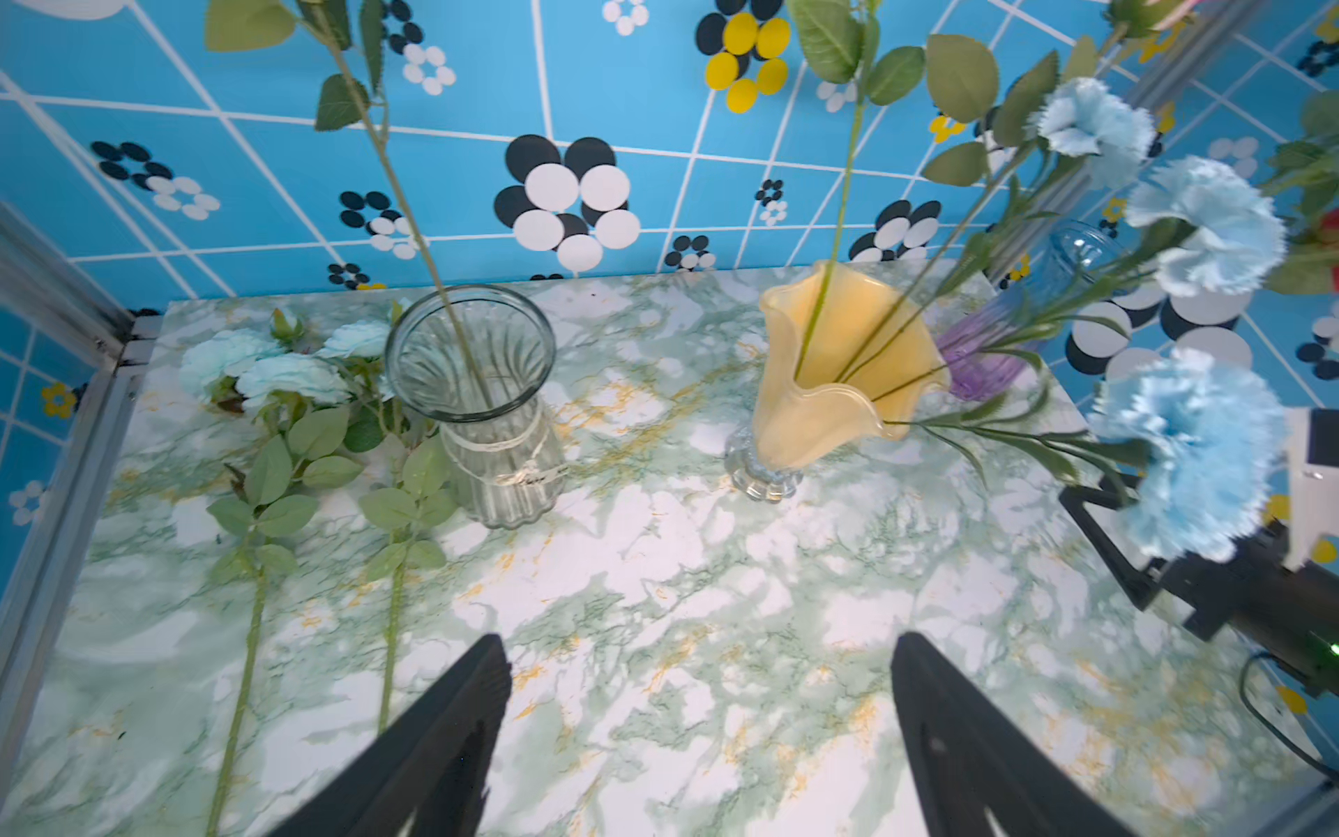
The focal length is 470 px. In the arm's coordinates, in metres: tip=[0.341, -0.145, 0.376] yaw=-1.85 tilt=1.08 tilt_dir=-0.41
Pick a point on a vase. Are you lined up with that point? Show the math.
Vase: at (434, 361)
Spot straight below the gripper: (593, 716)
Gap right in the picture: about -0.132 m
Gap up in the picture: about 0.177 m
Picture right, in the arm's axes = (cos(yaw), sin(yaw)) = (cos(-1.85), sin(-1.85)) = (-0.276, -0.961)
Picture up, in the arm's axes = (-sin(yaw), cos(yaw)) = (0.961, -0.276)
Move = gap right * picture right + gap up * picture up = -0.132 * (-0.276, -0.961) + 0.177 * (0.961, -0.276) = (0.207, 0.078) m
Target = tip + move = (0.341, -0.145) + (0.207, 0.078) = (0.548, -0.067) m
Distance to move = sqrt(0.207^2 + 0.078^2) = 0.221 m
Lined up (within 0.02 m)? 0.221 >= 0.02, so no
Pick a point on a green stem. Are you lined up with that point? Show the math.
Green stem: at (258, 605)
Spot straight below the gripper: (593, 716)
Gap right in the picture: about -0.267 m
Gap up in the picture: about 0.068 m
Picture right, in the arm's axes = (cos(yaw), sin(yaw)) = (cos(-1.85), sin(-1.85)) = (-0.276, -0.961)
Picture up, in the arm's axes = (-sin(yaw), cos(yaw)) = (0.961, -0.276)
Move = gap right * picture right + gap up * picture up = -0.267 * (-0.276, -0.961) + 0.068 * (0.961, -0.276) = (0.139, 0.238) m
Target = tip + move = (0.341, -0.145) + (0.139, 0.238) = (0.480, 0.093) m
Distance to move = sqrt(0.139^2 + 0.238^2) = 0.276 m
Lined up (within 0.02 m)? 0.276 >= 0.02, so no
